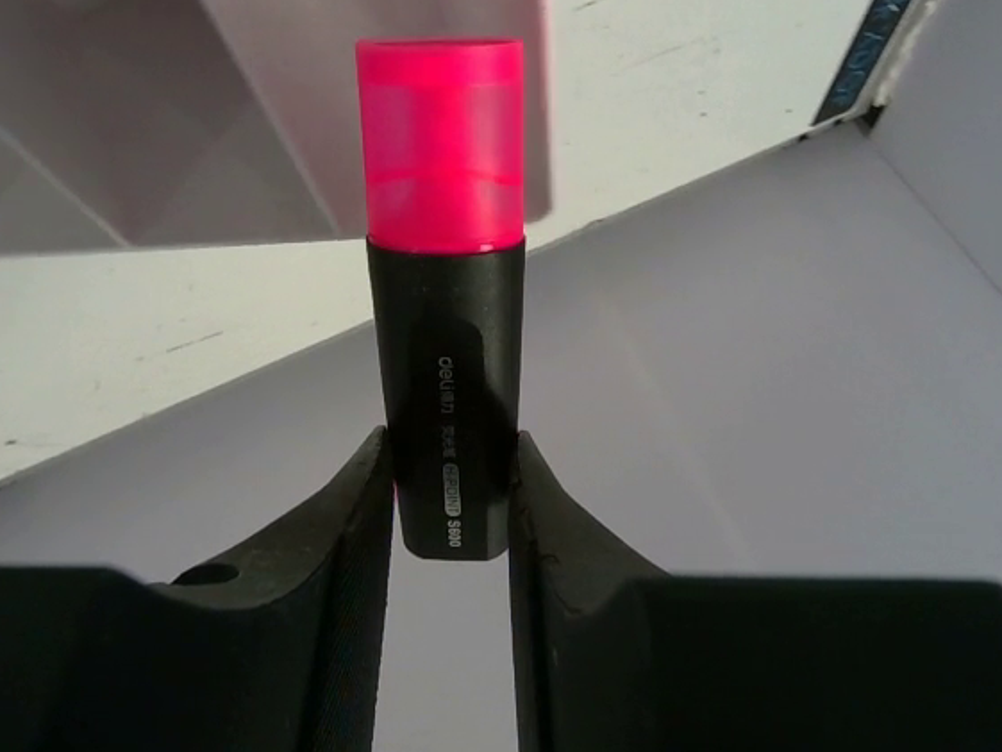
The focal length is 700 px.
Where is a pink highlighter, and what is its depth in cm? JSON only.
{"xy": [442, 100], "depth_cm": 9.8}
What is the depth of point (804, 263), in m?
0.49
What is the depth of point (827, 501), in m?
0.43
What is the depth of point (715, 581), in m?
0.03
